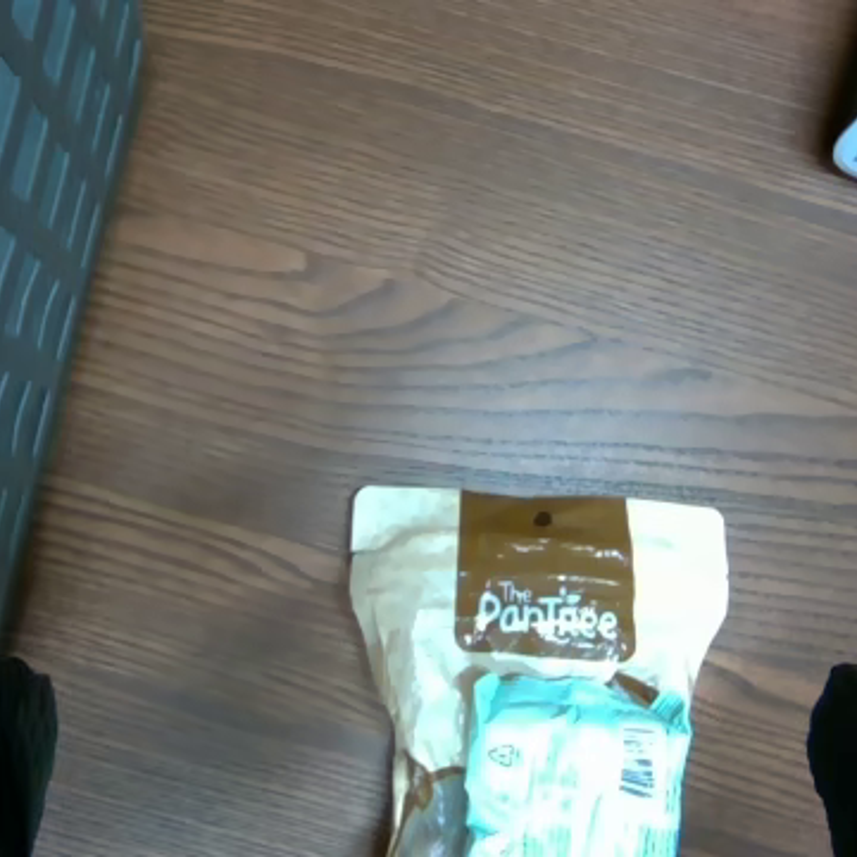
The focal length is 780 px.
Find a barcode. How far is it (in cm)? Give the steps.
Location: (639, 736)
Edges: (638, 796), (641, 727)
Size in the image = sqrt((641 - 638)^2 + (796 - 727)^2) = 69 px
Real size ≈ 2.3 cm
Depth = focal length * real size / size in the image = 780 * 2.3 / 69 = 26.0 cm
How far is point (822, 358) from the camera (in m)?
0.351
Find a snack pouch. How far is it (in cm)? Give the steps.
Location: (539, 605)
Edges: (373, 670), (694, 683)
Size in the image = sqrt((694 - 373)^2 + (683 - 670)^2) = 321 px
Real size ≈ 12.6 cm
Depth = focal length * real size / size in the image = 780 * 12.6 / 321 = 30.6 cm
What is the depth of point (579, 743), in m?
0.272
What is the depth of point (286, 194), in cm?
34.6
